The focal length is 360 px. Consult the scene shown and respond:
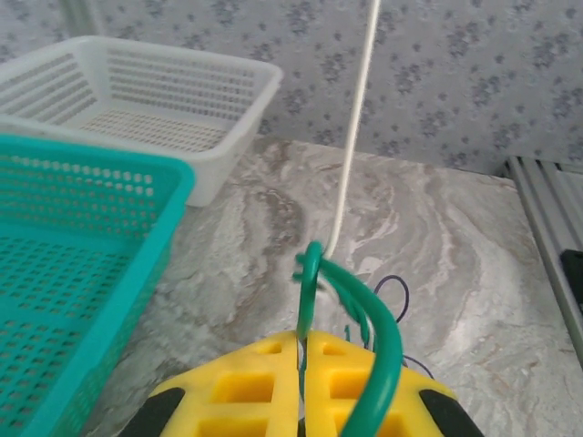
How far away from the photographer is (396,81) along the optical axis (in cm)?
55.1

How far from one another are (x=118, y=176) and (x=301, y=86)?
0.352m

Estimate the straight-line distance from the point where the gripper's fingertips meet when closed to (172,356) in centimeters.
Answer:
25.5

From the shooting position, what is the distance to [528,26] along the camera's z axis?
18.45 inches

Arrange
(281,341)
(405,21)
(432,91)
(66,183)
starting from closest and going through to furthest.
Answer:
(281,341)
(66,183)
(405,21)
(432,91)

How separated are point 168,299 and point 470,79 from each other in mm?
510

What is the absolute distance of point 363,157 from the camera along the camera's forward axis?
552mm

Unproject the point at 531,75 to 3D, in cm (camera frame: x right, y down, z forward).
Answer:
(33.7, -20.6, 50.5)

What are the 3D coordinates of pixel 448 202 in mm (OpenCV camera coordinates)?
(208, -23, 486)

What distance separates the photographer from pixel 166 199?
0.349 metres

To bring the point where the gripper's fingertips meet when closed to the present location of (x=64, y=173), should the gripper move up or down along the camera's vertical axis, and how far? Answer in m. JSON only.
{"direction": "up", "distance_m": 0.081}

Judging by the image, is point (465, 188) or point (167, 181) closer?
point (167, 181)

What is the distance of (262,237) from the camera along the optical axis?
16.44 inches

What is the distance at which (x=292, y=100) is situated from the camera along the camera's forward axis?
60.8 centimetres

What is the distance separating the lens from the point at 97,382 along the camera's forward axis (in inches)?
10.24

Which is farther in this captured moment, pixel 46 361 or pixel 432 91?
pixel 432 91

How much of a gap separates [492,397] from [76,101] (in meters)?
0.664

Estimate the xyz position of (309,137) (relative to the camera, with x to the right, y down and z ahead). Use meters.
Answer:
(0.024, -0.147, 0.649)

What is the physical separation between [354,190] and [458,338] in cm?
22.8

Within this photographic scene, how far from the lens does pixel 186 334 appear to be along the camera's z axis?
1.061ft

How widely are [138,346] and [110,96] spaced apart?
464 millimetres

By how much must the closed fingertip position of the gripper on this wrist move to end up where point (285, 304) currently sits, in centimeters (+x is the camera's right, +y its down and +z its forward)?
(-1.2, 5.0, 26.1)

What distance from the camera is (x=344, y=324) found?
1.123ft

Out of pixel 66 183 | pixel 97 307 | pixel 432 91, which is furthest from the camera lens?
pixel 432 91

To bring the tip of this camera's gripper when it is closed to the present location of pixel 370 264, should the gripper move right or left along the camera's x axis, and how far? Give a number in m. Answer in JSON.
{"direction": "right", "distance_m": 0.081}

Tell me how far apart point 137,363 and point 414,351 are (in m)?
0.244
